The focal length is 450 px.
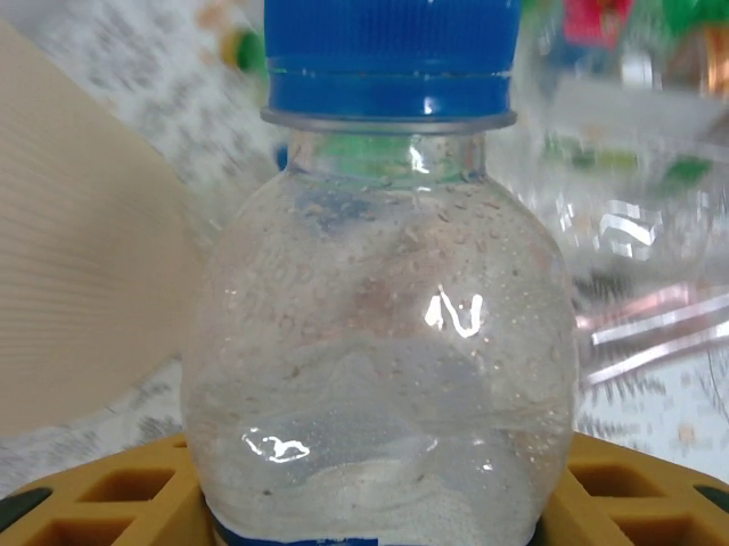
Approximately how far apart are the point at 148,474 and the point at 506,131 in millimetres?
317

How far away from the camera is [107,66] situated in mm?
409

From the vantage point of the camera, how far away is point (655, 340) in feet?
0.906

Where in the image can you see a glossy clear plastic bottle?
[382, 340]

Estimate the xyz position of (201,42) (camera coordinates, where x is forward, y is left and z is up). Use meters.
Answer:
(0.394, 0.140, 0.205)

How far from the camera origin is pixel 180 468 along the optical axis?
7.0cm

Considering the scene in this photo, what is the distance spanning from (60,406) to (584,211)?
1.206 ft

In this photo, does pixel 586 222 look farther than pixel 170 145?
No

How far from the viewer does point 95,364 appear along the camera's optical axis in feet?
0.865

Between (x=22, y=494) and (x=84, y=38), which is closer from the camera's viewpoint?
(x=22, y=494)

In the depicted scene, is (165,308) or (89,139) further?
(165,308)

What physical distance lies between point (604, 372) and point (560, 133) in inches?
6.49

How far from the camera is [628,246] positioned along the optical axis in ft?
0.948

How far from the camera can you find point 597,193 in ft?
0.988

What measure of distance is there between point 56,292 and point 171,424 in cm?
16.9

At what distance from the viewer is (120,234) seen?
22.5cm

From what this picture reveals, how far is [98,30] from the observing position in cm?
42.0

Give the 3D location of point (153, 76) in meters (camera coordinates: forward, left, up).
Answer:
(0.397, 0.184, 0.176)
